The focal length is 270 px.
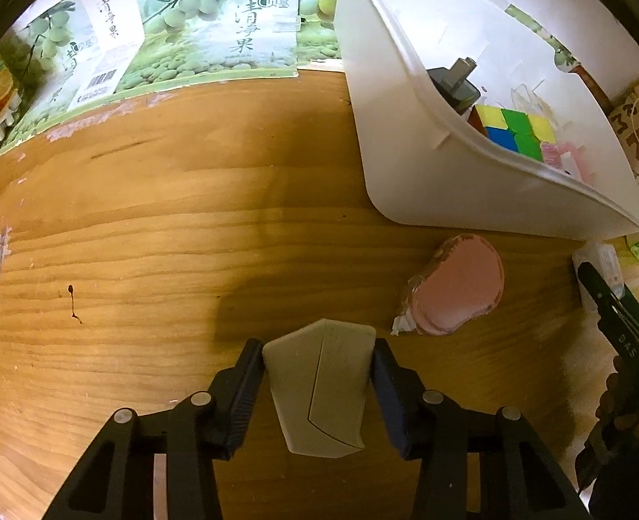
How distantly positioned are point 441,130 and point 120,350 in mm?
170

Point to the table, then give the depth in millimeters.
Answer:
(135,245), 125 millimeters

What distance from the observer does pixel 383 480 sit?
113 millimetres

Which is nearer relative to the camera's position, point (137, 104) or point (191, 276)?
point (191, 276)

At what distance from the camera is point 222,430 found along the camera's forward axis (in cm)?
6.1

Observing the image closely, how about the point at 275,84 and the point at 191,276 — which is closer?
the point at 191,276

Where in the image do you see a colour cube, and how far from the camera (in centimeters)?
(511, 132), 11.1 centimeters

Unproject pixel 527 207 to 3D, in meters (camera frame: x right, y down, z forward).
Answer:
(0.107, -0.028, 0.109)

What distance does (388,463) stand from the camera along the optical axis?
11.7cm

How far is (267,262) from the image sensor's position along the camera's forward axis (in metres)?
0.134

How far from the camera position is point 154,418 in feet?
0.207

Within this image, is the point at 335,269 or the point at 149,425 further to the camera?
the point at 335,269

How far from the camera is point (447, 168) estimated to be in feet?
0.277

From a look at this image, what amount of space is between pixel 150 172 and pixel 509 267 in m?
0.243

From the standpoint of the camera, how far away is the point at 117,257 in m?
0.122

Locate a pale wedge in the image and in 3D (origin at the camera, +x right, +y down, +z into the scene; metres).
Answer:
(320, 391), at (0.001, 0.050, 0.097)

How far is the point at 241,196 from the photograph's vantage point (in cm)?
14.1

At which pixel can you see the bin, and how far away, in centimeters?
(425, 174), 9.4 centimeters

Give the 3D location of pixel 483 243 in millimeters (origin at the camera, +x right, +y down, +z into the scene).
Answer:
(96, -11, 139)

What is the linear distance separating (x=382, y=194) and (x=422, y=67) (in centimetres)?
6.9

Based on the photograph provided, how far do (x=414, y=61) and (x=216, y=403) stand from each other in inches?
4.95
